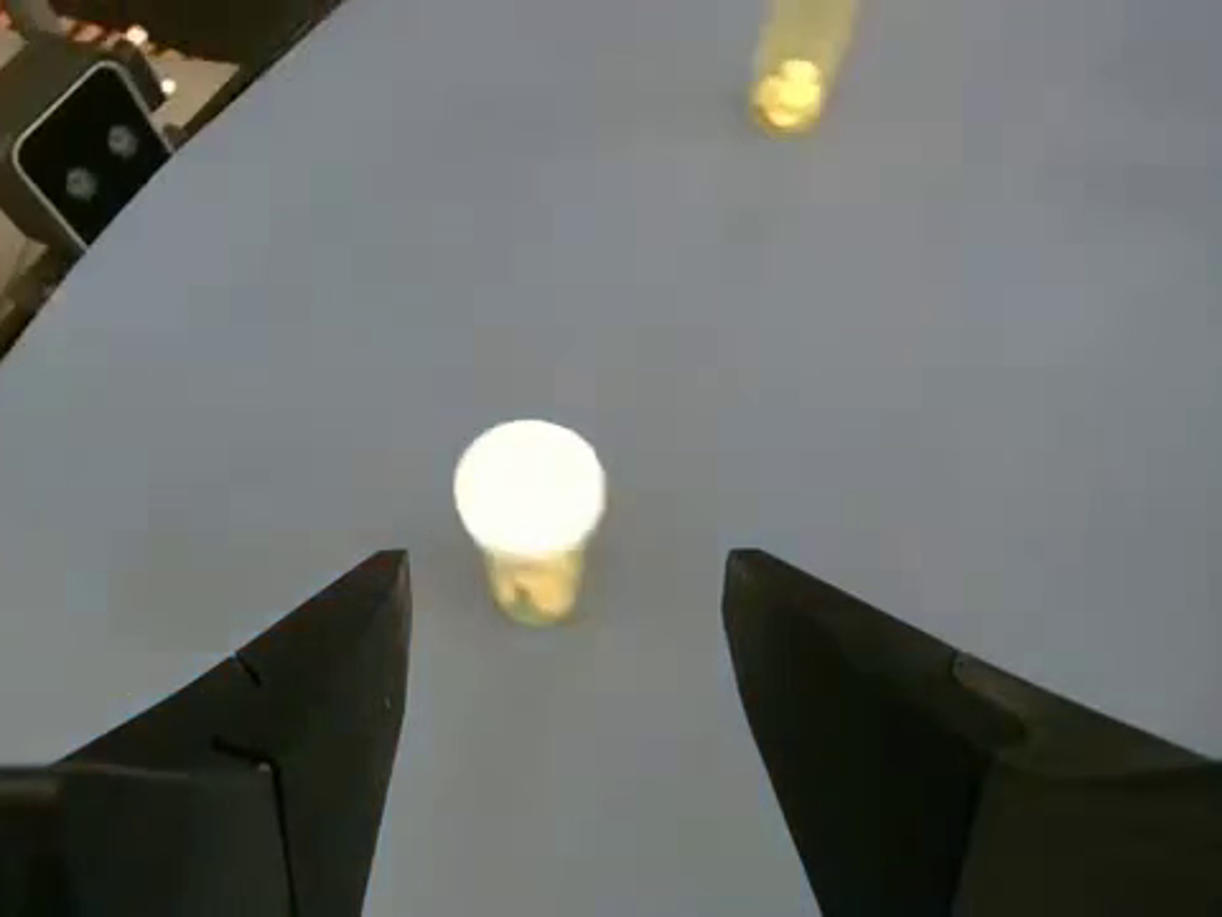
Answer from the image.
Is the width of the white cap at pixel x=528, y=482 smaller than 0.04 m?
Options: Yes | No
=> Yes
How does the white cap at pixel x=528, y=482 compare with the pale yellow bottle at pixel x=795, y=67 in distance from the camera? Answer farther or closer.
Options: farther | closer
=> closer
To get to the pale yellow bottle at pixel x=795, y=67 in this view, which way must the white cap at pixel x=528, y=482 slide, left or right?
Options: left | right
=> right
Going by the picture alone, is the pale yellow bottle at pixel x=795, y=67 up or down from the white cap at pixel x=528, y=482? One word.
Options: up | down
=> up
